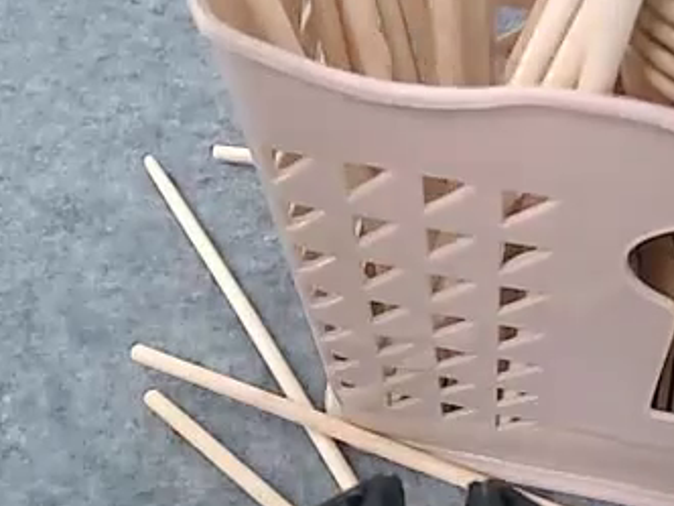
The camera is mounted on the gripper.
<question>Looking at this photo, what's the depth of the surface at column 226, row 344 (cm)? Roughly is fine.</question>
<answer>That's 30 centimeters.</answer>
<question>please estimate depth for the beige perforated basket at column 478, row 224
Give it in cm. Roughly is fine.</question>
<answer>The camera is 17 centimeters from the beige perforated basket at column 478, row 224.</answer>
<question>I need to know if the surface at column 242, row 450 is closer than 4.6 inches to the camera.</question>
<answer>No</answer>
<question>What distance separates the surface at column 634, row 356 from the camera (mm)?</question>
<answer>Estimated at 195 millimeters.</answer>
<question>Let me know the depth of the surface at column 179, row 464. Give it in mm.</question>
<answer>Roughly 282 millimeters.</answer>
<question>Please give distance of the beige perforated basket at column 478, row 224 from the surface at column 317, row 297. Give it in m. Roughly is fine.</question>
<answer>About 0.06 meters, straight-line.</answer>
